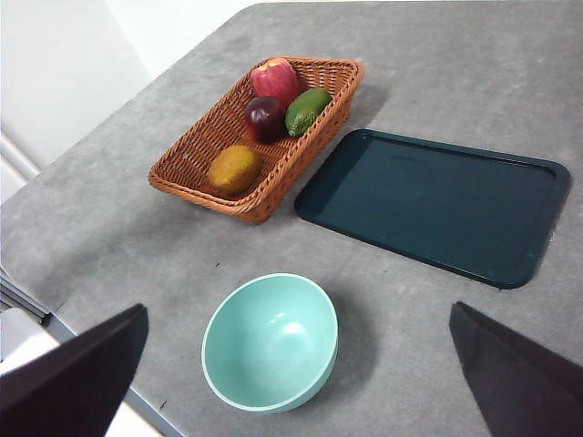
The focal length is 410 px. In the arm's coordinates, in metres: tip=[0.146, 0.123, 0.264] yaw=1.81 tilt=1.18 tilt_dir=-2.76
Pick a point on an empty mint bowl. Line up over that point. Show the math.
Empty mint bowl: pixel (270, 342)
Spot straight below the gripper: below the picture
Offset right in the picture ≈ -0.107 m
Offset up in the picture ≈ 0.124 m
Picture right, in the arm's axes = (cos(yaw), sin(yaw)) = (cos(1.81), sin(1.81)) = (-0.237, 0.972)
Picture up, in the arm's axes = (-sin(yaw), cos(yaw)) = (-0.972, -0.237)
Move = offset right · picture right + offset up · picture up = -0.107 · (-0.237, 0.972) + 0.124 · (-0.972, -0.237) = (-0.095, -0.133) m
Goal = tip + move = (0.146, 0.123) + (-0.095, -0.133) = (0.051, -0.010) m
Length of the move = √((-0.095)² + (-0.133)²) = 0.163 m
Lined up already (within 0.02 m)? 0.163 ≥ 0.02, so no
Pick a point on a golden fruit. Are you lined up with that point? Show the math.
Golden fruit: pixel (234, 168)
Spot straight below the gripper: below the picture
Offset right in the picture ≈ -0.143 m
Offset up in the picture ≈ 0.337 m
Picture right, in the arm's axes = (cos(yaw), sin(yaw)) = (cos(1.81), sin(1.81)) = (-0.237, 0.972)
Picture up, in the arm's axes = (-sin(yaw), cos(yaw)) = (-0.972, -0.237)
Move = offset right · picture right + offset up · picture up = -0.143 · (-0.237, 0.972) + 0.337 · (-0.972, -0.237) = (-0.294, -0.219) m
Goal = tip + move = (0.146, 0.123) + (-0.294, -0.219) = (-0.148, -0.096) m
Length of the move = √((-0.294)² + (-0.219)²) = 0.367 m
Lined up (within 0.02 m)? 0.367 ≥ 0.02, so no
